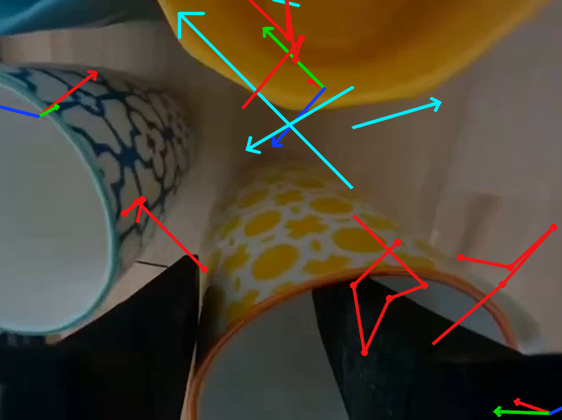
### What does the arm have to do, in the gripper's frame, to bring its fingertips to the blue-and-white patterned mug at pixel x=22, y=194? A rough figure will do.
0.07 m to the left, 0.02 m up, 0.00 m forward

